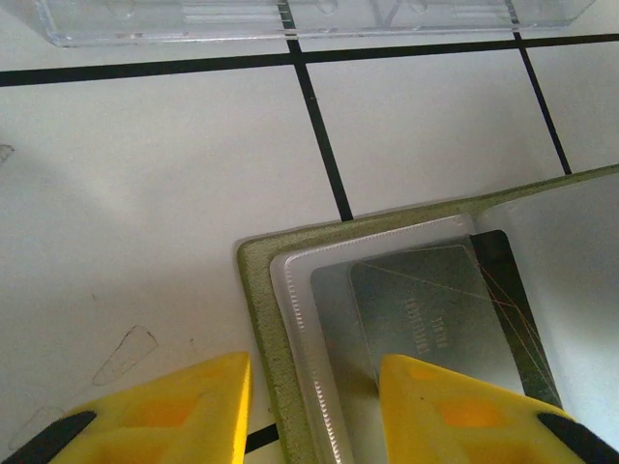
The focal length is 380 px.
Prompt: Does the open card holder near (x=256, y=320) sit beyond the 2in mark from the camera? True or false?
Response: True

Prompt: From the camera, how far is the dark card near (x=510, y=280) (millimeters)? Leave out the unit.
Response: 114

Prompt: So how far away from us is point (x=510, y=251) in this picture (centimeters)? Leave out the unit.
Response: 11.5

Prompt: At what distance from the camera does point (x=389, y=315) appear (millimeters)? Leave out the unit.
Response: 100

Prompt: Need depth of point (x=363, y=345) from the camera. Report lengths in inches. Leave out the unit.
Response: 3.8

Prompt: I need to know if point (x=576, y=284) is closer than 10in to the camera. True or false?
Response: True

